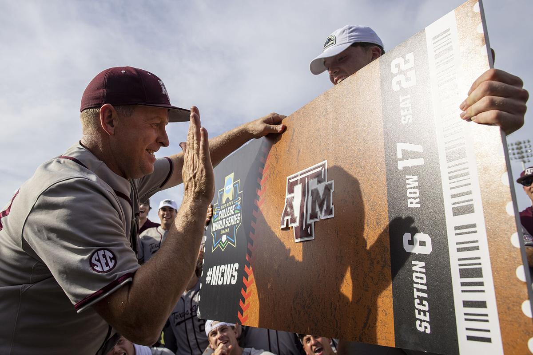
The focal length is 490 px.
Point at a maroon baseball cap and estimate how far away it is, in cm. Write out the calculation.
Location: (130, 91)
Edge pixels: (89, 83), (189, 111)
Span in pixels = sqrt((189 - 89)^2 + (111 - 83)^2) = 104 px
Actual span ≈ 25.6 cm
Depth = focal length * actual span / span in pixels = 490 * 25.6 / 104 = 120.6 cm
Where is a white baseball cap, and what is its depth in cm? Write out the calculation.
Location: (343, 43)
Edge pixels: (309, 64), (371, 28)
Span in pixels = sqrt((371 - 309)^2 + (64 - 28)^2) = 72 px
Actual span ≈ 21.5 cm
Depth = focal length * actual span / span in pixels = 490 * 21.5 / 72 = 146.3 cm
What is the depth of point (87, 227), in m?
0.950
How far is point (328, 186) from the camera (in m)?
1.082
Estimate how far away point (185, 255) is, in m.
0.995
